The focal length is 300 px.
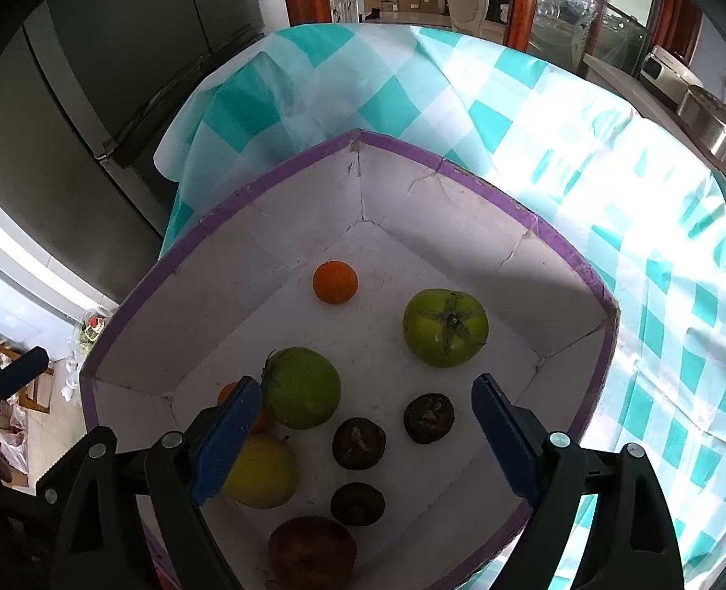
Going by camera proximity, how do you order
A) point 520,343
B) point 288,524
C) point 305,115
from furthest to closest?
point 520,343, point 305,115, point 288,524

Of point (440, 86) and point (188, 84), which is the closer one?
point (440, 86)

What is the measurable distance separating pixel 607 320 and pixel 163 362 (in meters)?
0.340

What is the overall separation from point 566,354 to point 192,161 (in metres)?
0.321

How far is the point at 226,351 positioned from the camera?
0.254 meters

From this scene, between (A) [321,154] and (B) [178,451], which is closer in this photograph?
(B) [178,451]

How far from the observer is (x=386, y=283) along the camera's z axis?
27.4cm

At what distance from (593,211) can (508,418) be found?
36.8cm

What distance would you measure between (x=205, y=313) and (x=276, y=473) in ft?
0.462

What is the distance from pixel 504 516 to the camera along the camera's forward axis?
10.3 cm

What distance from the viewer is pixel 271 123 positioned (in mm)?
192

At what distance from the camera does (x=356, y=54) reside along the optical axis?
0.191 m

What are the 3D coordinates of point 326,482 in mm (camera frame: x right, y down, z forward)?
(-30, 150, 201)

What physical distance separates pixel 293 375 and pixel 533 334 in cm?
19.8

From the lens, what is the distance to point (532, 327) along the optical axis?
0.221 meters

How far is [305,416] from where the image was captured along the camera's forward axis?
0.186 metres

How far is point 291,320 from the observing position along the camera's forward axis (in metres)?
0.265

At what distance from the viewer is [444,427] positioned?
0.199 m

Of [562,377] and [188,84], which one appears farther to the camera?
[188,84]

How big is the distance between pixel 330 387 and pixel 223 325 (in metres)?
0.124

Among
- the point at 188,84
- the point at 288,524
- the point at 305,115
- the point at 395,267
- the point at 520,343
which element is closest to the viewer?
the point at 288,524

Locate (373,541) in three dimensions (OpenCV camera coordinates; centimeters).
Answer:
(0.8, 19.9, 17.7)

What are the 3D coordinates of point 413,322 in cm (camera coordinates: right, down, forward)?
(3.6, 2.0, 20.9)
